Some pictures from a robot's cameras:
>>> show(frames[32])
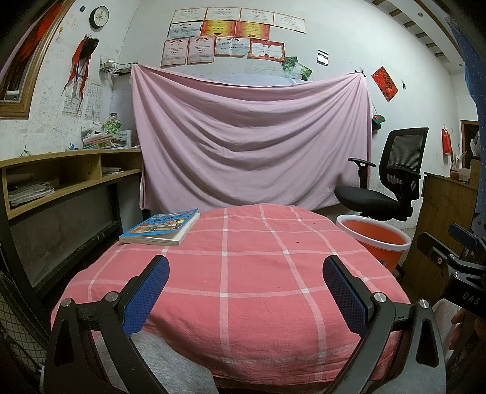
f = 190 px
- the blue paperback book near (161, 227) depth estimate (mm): 357
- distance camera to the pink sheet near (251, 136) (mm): 1179
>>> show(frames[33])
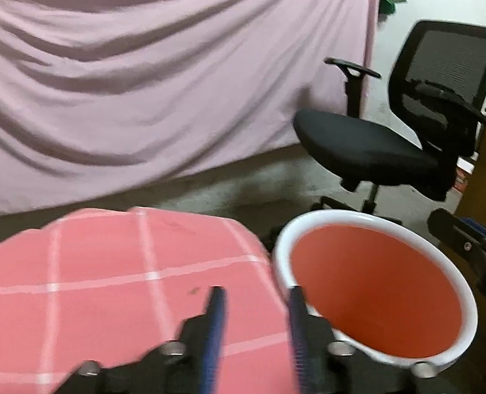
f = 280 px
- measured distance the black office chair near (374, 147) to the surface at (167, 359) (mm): 685
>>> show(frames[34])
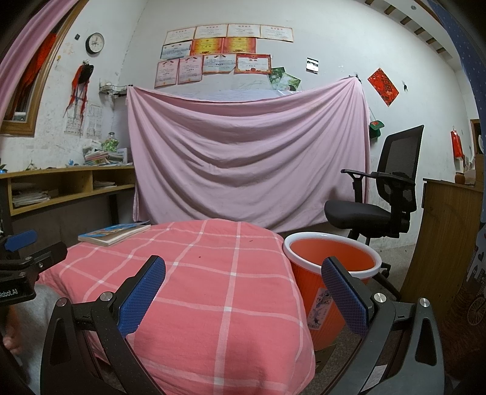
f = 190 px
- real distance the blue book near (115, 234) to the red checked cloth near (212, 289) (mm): 339
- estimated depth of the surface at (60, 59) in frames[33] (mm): 682
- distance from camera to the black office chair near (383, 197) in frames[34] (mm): 960
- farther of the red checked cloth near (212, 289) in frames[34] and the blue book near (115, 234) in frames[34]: blue book
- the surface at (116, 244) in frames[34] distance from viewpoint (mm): 367
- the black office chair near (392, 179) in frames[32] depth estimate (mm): 994
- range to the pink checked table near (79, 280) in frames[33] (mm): 230
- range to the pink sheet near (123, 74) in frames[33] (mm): 802
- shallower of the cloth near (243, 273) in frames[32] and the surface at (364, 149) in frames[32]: cloth near (243, 273) in frames[32]
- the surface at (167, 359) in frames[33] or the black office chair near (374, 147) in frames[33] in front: surface at (167, 359) in frames[33]
